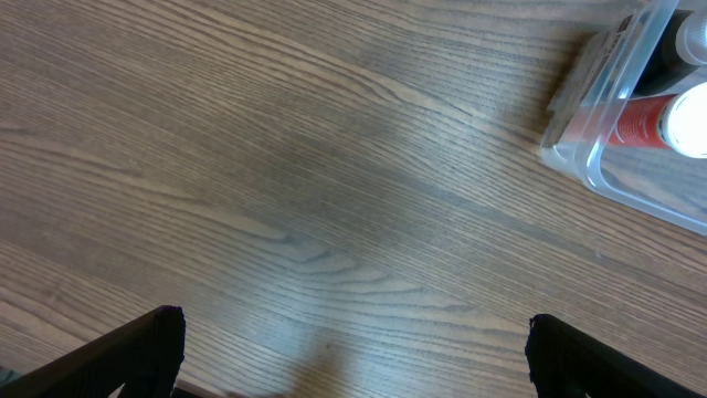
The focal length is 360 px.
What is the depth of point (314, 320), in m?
0.348
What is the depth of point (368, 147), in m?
0.313
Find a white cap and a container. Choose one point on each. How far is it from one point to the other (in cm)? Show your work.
White cap: pixel (683, 134), depth ≈ 16.5 cm
Container: pixel (649, 177), depth ≈ 30.0 cm
Offset across the image ≈ 9.6 cm
Depth offset = 30.0 − 16.5 = 13.5 cm
Straight-line distance = √(offset across the image² + depth offset²) = √(9.6² + 13.5²) = 16.6 cm
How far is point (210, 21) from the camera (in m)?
0.303
